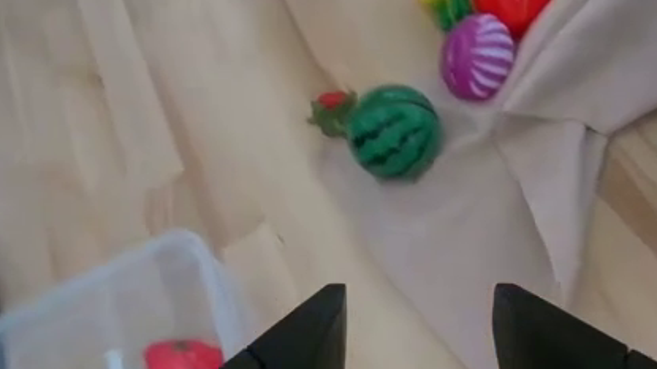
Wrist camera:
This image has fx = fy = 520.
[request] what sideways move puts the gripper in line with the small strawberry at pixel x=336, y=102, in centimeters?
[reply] left by 4.3 centimeters
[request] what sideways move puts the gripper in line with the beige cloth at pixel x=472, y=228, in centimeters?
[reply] right by 5.1 centimeters
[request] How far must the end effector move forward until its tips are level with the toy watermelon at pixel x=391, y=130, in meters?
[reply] 0.223 meters
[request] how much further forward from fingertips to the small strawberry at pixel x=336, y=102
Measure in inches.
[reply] 11.1 inches
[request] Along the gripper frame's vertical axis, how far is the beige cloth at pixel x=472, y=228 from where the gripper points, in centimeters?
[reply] down by 7.3 centimeters
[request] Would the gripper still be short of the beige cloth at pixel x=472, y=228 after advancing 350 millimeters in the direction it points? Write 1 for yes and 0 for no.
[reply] 0
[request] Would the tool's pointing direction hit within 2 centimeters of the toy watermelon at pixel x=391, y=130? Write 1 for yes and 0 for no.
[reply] 1
